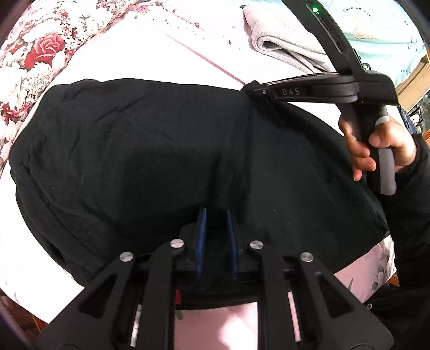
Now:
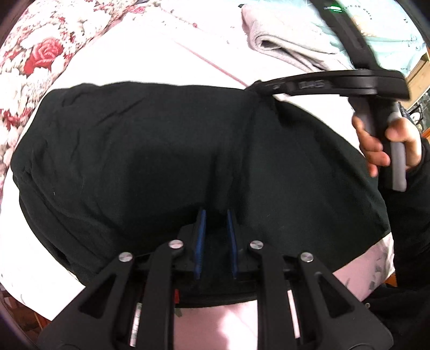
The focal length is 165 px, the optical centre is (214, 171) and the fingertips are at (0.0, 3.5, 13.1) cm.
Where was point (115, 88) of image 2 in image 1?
[115, 86]
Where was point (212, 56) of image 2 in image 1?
[213, 56]
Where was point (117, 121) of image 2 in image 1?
[117, 118]
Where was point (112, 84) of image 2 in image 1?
[114, 81]
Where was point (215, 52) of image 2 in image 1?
[217, 51]
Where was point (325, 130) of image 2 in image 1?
[326, 131]
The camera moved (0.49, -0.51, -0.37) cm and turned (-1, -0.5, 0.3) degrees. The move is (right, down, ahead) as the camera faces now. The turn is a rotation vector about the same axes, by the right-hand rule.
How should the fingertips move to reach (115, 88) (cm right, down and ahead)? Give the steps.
In image 1: (115, 86)
Lens distortion: too large to triangulate
Depth by eye ≈ 13.4 cm
Right of the camera ≈ -10.5 cm
Down from the camera ≈ -8.6 cm
From the fingertips = (right, down, depth) - fingertips = (-10.5, -8.6, 13.4) - (0.0, 3.5, 13.1) = (-10.5, -12.1, 0.3) cm
Between the fingers? no
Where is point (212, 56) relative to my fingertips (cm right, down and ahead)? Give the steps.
In image 1: (213, 56)
Lens distortion: too large to triangulate
Depth by eye ≈ 22.4 cm
Right of the camera ≈ -0.4 cm
Down from the camera ≈ -18.9 cm
From the fingertips = (right, down, depth) - fingertips = (-0.4, -18.9, 22.4) - (0.0, 3.5, 13.1) = (-0.4, -22.4, 9.3) cm
Between the fingers? no
